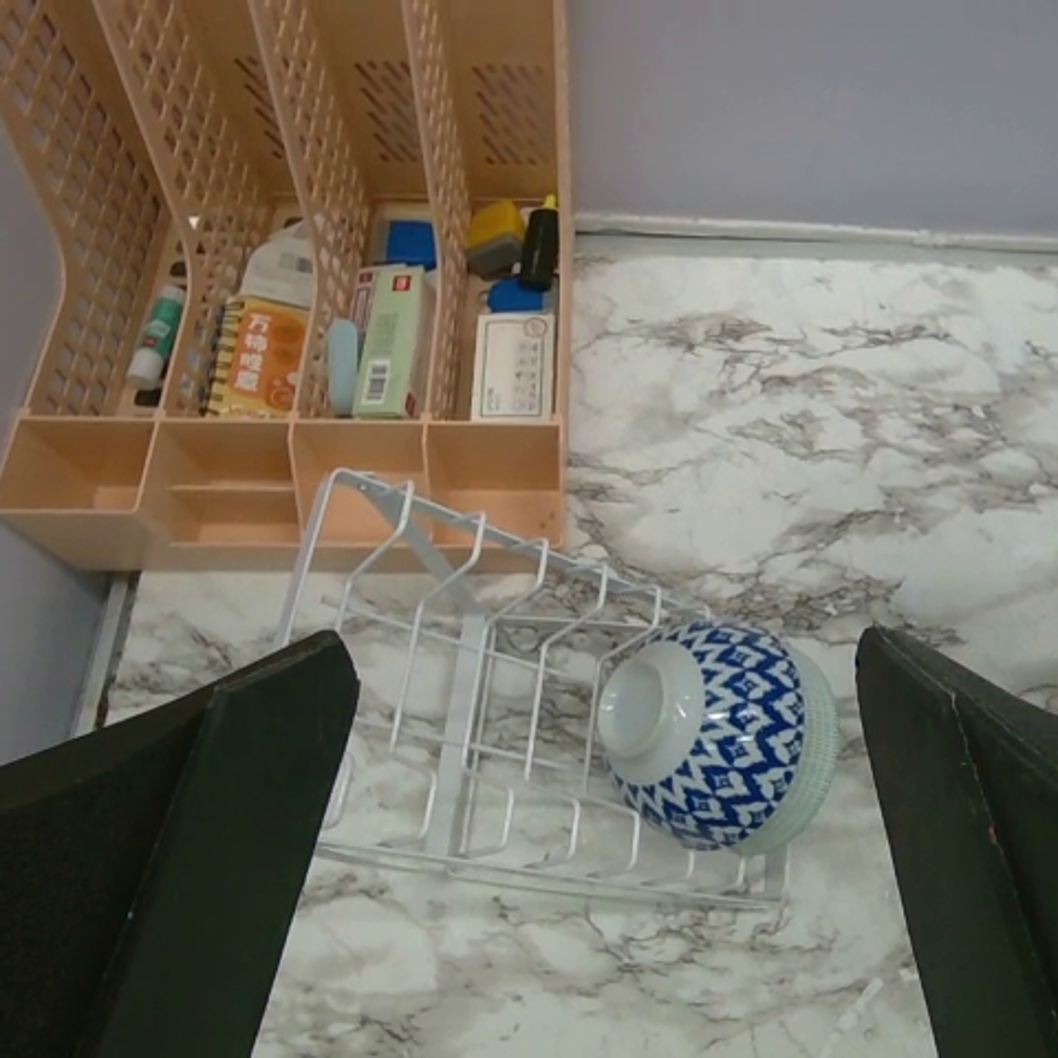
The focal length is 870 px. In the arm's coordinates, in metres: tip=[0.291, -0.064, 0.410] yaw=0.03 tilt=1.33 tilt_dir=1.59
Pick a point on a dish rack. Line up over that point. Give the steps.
Dish rack: at (474, 776)
Where the gripper would land: (600, 871)
Gap right in the picture ≈ -0.076 m
Gap up in the picture ≈ 0.053 m
Picture right, in the arm's axes = (cos(yaw), sin(yaw)) = (cos(0.03), sin(0.03)) = (1.000, 0.030)
Picture up, in the arm's axes = (-sin(yaw), cos(yaw)) = (-0.030, 1.000)
Move = gap right * picture right + gap up * picture up = -0.076 * (1.000, 0.030) + 0.053 * (-0.030, 1.000) = (-0.078, 0.051) m
Goal = tip + move = (0.291, -0.064) + (-0.078, 0.051) = (0.213, -0.013) m
Length of the move = sqrt((-0.078)^2 + 0.051^2) = 0.093 m
Lined up before moving (within 0.02 m)? 0.093 >= 0.02, so no
